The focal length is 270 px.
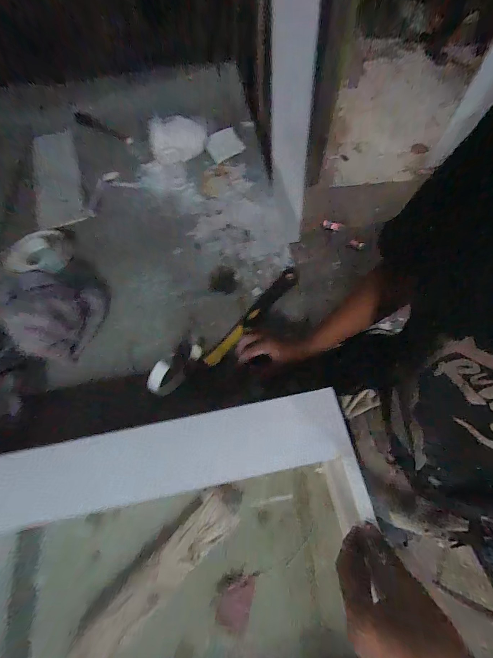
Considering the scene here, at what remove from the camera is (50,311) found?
53.0cm

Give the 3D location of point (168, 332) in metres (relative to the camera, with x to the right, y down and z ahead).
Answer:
(-0.170, 0.005, 0.576)

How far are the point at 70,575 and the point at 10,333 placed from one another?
0.434 m

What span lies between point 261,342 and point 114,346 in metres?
0.307

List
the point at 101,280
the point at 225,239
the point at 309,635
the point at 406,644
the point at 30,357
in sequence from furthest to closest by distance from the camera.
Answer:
1. the point at 225,239
2. the point at 101,280
3. the point at 30,357
4. the point at 309,635
5. the point at 406,644

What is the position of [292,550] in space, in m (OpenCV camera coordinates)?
(0.070, 0.338, 0.409)

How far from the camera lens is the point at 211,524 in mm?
392

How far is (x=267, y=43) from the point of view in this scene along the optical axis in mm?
409

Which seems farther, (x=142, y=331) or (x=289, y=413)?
(x=142, y=331)

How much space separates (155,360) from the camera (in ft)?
1.798

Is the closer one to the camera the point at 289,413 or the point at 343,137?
the point at 289,413

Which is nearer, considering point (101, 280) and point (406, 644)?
point (406, 644)

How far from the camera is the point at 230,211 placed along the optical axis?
0.712 meters

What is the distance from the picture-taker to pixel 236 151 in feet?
2.753

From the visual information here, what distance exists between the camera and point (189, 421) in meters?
0.373

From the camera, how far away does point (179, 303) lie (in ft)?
1.968

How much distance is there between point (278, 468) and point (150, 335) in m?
0.375

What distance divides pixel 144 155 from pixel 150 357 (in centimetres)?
62.1

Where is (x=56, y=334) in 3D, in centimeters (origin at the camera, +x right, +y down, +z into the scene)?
(-37.4, 1.0, 52.3)

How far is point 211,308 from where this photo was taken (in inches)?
23.45

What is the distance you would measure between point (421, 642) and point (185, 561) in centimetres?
28.5

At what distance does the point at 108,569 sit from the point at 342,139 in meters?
0.838

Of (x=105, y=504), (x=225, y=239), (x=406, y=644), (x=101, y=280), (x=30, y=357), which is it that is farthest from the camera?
(x=225, y=239)
